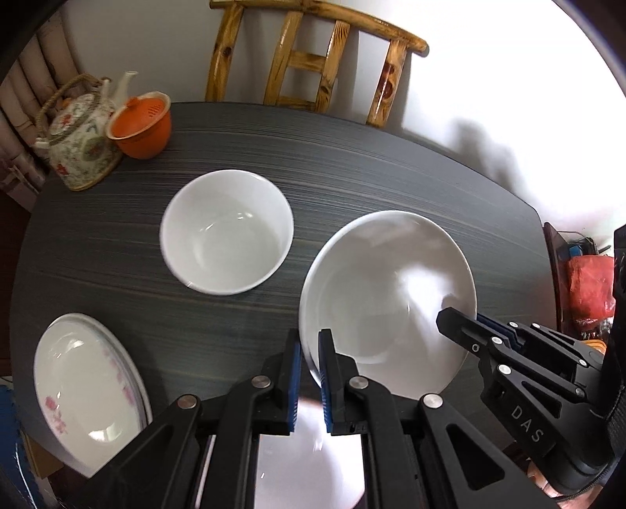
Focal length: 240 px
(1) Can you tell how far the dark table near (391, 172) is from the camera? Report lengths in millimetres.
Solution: Somewhere near 322 millimetres.
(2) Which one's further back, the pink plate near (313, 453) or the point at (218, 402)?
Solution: The pink plate near (313, 453), I'd say.
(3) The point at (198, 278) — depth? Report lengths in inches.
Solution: About 7.3 inches.
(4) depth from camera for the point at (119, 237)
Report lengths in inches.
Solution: Approximately 8.5 inches.
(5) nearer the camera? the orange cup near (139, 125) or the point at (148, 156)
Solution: I'd say the orange cup near (139, 125).
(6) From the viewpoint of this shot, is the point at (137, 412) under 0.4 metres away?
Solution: yes
